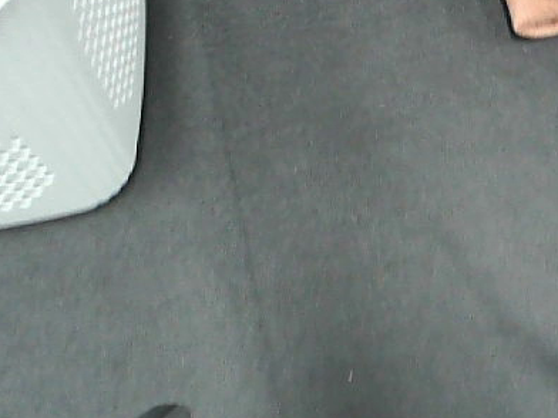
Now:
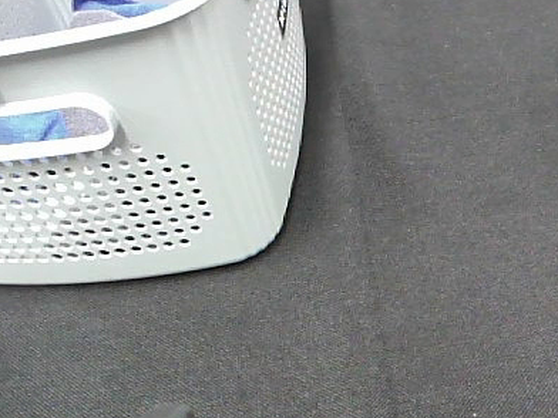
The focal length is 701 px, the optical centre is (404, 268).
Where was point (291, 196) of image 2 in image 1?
[142, 120]
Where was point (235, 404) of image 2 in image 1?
[108, 375]
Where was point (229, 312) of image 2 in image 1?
[88, 267]
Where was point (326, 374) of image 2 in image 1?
[201, 338]
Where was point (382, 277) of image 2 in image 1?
[252, 224]
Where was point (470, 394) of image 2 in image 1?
[346, 355]
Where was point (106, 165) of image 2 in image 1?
out of view
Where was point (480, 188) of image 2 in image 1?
[353, 112]
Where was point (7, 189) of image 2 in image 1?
out of view
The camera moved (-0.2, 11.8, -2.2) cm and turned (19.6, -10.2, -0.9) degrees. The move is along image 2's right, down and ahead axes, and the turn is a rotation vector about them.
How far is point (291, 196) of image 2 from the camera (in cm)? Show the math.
In image 1: (142, 120)
Lens distortion: small
With the camera's turn undone = (142, 120) rotated by (-19.6, 10.2, 0.9) degrees = (280, 361)
Parallax in y = 361 - 196 = 165 px
Pixels from centre = 361 - 268 = 93 px
Depth = (focal length * move down - pixels from centre * move ahead) / parallax = (701 * 11.8 - 93 * (-2.2)) / 165 = (8271.8 - (-204.6)) / 165 = 8476.4 / 165 = 51.4 cm
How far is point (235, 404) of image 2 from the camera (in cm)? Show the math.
In image 1: (108, 375)
Lens distortion: small
With the camera's turn undone = (108, 375) rotated by (-19.6, 10.2, 0.9) degrees = (218, 626)
Parallax in y = 626 - 404 = 222 px
Pixels from centre = 626 - 268 = 358 px
Depth = (focal length * move down - pixels from centre * move ahead) / parallax = (701 * 11.8 - 358 * (-2.2)) / 222 = (8271.8 - (-787.6)) / 222 = 9059.4 / 222 = 40.8 cm
